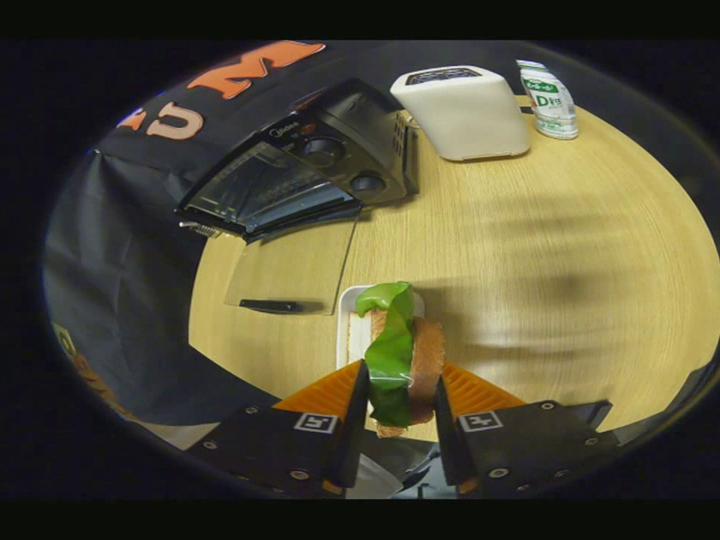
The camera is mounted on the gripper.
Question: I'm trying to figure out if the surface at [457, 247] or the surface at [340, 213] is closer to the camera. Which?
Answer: the surface at [457, 247]

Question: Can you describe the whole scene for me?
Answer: You are looking across a light wooden table through a wide-angle lens, with your gripper holding bread and a green leaf near a white tray. A black toaster oven, a white toaster and a white-and-green bottle or packet stand farther back. Dark material with orange and pinkish letters on it is visible behind the table on the left.

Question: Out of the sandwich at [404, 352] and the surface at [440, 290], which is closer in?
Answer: the sandwich at [404, 352]

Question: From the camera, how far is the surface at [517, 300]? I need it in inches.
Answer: about 7.5 in

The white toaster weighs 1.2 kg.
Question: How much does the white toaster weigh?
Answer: 1.2 kg

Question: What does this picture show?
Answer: A gripper with orange-and-black fingers is holding sandwich ingredients, including a green leaf, over a white tray on a wooden table with kitchen appliances behind it.

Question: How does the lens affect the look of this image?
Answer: It is a wide fisheye view with curved distortion and dark edges.

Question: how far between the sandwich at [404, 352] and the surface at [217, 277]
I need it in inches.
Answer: about 25.5 in

